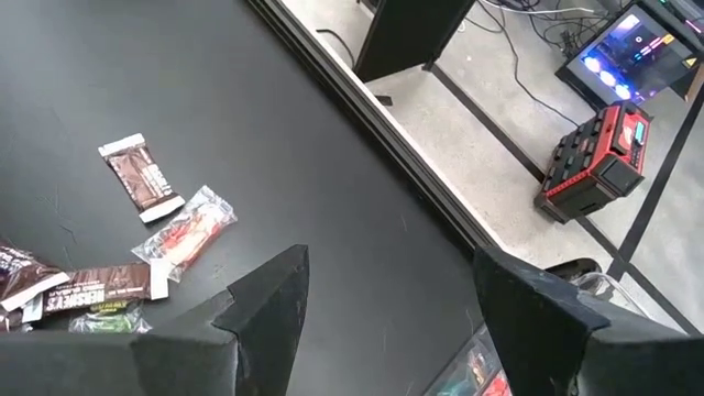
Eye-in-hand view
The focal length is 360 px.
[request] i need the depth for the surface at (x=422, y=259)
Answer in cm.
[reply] Somewhere near 33.9 cm.
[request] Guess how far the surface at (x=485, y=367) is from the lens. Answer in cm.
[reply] 29.4 cm from the camera.
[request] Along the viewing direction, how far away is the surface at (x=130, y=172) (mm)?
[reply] Estimated at 273 mm.
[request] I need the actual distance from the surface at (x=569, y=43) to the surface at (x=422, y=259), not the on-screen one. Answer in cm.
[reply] Close to 276.3 cm.
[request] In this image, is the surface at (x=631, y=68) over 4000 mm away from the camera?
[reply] no
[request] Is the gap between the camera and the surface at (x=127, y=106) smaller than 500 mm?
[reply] yes
